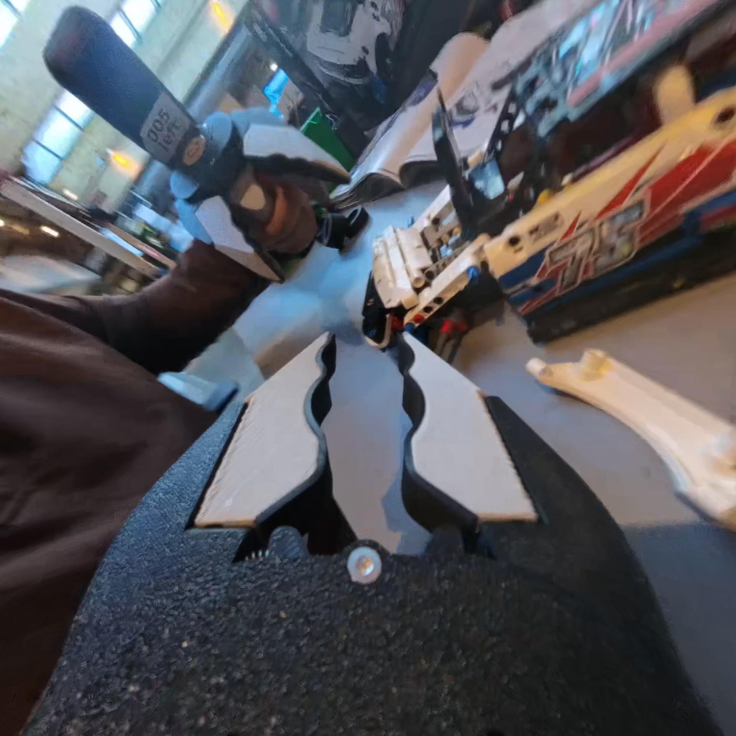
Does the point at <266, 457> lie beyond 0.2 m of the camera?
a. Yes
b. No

b.

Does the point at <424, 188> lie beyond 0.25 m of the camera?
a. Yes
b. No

a.

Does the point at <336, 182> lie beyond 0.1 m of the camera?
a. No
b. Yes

b.

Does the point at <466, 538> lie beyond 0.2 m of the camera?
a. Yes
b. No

b.

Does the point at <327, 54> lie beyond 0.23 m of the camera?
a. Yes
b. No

a.

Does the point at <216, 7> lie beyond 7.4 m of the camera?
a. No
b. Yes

a.

